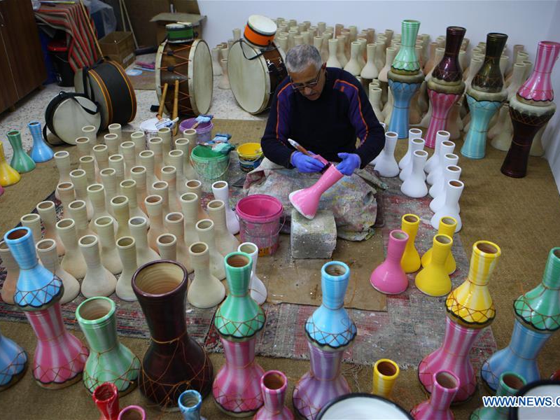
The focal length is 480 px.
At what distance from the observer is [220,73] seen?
17.8 feet

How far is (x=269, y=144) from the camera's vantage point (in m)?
2.69

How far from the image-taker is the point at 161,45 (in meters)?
4.17

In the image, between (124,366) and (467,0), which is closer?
(124,366)

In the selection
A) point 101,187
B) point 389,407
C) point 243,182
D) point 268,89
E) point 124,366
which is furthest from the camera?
point 268,89

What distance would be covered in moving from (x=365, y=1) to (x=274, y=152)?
3.17m

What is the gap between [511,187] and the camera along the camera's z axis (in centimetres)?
327

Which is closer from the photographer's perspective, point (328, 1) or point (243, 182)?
point (243, 182)

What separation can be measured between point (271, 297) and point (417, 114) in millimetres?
2666

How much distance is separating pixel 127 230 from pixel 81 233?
22 cm

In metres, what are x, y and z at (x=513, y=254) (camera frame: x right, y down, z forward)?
(1.26, 0.24, 2.59)

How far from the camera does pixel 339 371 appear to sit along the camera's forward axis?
169 cm

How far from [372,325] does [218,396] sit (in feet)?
2.48

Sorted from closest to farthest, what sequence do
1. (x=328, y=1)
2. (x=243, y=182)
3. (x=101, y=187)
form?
(x=101, y=187), (x=243, y=182), (x=328, y=1)

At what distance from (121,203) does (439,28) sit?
395 cm

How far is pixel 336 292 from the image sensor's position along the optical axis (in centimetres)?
148

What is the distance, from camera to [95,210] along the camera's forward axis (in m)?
2.46

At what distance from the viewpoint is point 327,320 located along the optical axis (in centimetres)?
152

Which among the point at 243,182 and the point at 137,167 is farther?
the point at 243,182

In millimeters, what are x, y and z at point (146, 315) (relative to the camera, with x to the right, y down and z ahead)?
(-427, 337, 1532)

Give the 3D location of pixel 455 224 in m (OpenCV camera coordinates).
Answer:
(0.81, 0.07, 2.23)

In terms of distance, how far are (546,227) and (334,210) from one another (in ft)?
4.21

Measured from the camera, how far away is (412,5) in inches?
192
